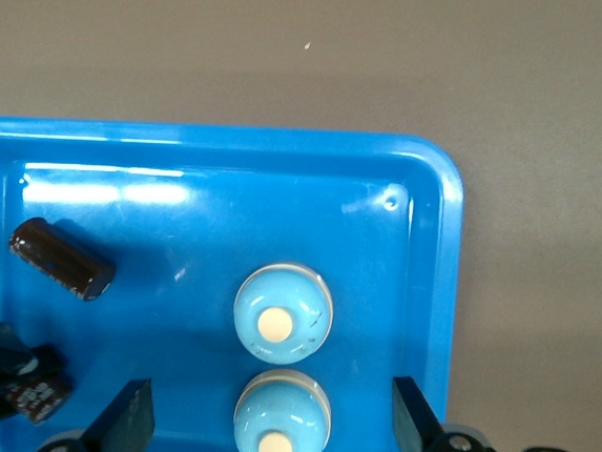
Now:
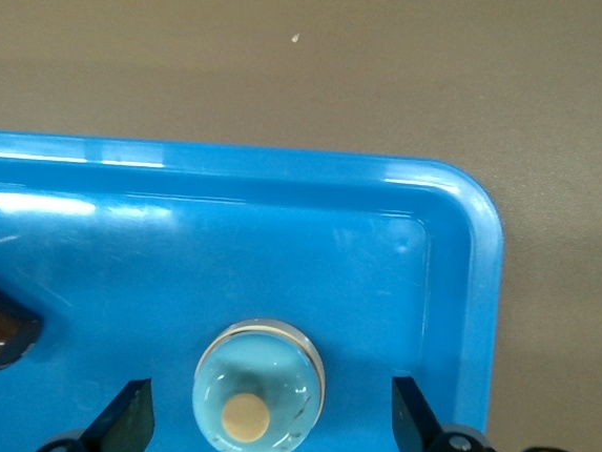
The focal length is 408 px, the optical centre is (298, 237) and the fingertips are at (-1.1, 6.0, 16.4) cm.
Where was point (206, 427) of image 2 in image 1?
[244, 335]
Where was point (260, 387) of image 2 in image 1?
[285, 304]
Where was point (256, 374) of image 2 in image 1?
[282, 295]
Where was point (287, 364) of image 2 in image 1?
[305, 290]
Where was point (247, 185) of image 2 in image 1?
[268, 157]
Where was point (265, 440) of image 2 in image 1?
[289, 343]
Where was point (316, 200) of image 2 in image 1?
[324, 169]
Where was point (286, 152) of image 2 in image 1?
[299, 132]
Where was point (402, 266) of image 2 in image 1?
[392, 219]
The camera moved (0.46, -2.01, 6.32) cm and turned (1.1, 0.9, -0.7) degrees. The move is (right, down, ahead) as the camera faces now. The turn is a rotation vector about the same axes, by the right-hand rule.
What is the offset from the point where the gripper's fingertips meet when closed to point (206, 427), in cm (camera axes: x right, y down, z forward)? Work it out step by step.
In image 1: (244, 335)
Lens distortion: small
Without the rotation = (244, 335) rotated by (-1.1, -0.9, 0.7) degrees = (236, 343)
Shift in y = 343 - 427 = -84 px
Pixels from centre = 343 - 237 = 106 px
Depth = (focal length × move down - pixels from centre × move ahead) / shift = (408 × (-2.01) - 106 × 6.32) / (-84) = (-820.08 - 669.92) / (-84) = -1490 / (-84) = 17.7 cm
Right of the camera = (x - centre x) × depth / focal length = (206 - 298) × 17.7 / 408 = -4.0 cm
Down from the camera = (y - centre y) × depth / focal length = (427 - 237) × 17.7 / 408 = 8.2 cm
From the fingertips = (right, down, depth) - fingertips = (-4.0, 8.2, 17.7) - (-1.1, 6.0, 16.4) = (-2.9, 2.2, 1.3) cm
Between the fingers? no
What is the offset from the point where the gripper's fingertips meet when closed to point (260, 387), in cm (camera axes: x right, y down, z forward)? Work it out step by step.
In image 1: (285, 304)
Lens distortion: small
Without the rotation = (285, 304) rotated by (-1.1, -0.9, 0.7) degrees = (278, 312)
Shift in y = 312 - 387 = -75 px
Pixels from centre = 312 - 237 = 75 px
Depth = (focal length × move down - pixels from centre × move ahead) / shift = (408 × (-2.01) - 75 × 6.32) / (-75) = (-820.08 - 474) / (-75) = -1294.08 / (-75) = 17.3 cm
Right of the camera = (x - centre x) × depth / focal length = (260 - 298) × 17.3 / 408 = -1.6 cm
Down from the camera = (y - centre y) × depth / focal length = (387 - 237) × 17.3 / 408 = 6.4 cm
From the fingertips = (right, down, depth) - fingertips = (-1.6, 6.4, 17.3) - (-1.1, 6.0, 16.4) = (-0.5, 0.4, 0.9) cm
Between the fingers? maybe
